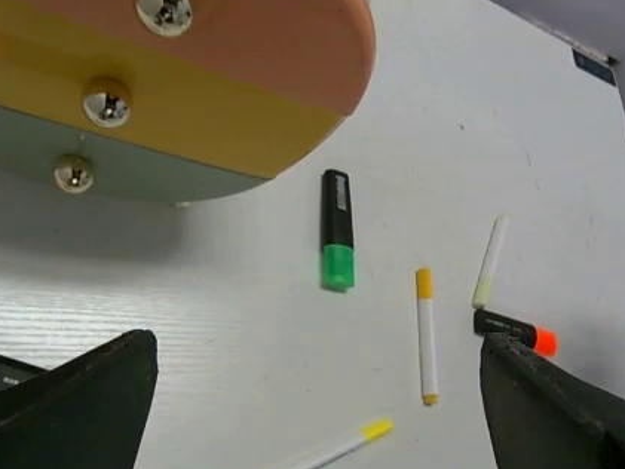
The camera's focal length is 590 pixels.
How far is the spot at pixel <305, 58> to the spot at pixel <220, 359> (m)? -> Looks like 0.227 metres.
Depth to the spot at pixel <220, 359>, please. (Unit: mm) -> 405 millimetres from the camera.
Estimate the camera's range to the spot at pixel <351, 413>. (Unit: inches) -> I'd estimate 17.5 inches.
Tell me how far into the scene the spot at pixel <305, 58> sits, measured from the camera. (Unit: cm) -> 26.2 centimetres, roughly.
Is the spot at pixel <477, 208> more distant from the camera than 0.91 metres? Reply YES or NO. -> NO.
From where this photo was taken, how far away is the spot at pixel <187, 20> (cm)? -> It's about 21.9 centimetres away.
